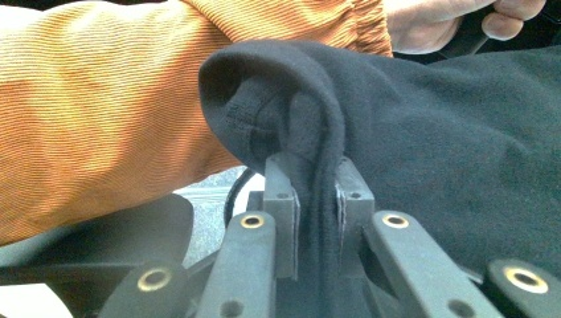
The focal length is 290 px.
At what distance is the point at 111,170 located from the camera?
0.588 ft

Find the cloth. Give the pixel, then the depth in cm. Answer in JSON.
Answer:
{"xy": [425, 133], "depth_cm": 13.9}

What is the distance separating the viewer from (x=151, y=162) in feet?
0.626

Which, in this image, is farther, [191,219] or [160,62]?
[191,219]

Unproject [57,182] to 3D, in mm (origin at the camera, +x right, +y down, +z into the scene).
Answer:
(-137, 15, 176)

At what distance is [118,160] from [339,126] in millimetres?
147

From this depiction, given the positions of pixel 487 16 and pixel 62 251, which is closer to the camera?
pixel 487 16

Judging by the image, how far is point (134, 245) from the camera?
0.839 ft

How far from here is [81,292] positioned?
0.296 metres

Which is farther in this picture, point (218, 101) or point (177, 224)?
point (177, 224)

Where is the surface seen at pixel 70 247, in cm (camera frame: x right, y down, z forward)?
(-18.4, 7.8, 25.1)

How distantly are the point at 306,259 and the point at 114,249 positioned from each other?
22.9cm

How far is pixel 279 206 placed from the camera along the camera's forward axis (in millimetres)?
78

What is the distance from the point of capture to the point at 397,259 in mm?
58

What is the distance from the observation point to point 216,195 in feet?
4.361

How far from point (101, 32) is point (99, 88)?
3.2 cm

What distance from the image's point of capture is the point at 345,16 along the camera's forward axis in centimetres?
16.7

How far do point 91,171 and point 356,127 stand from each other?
0.159 metres
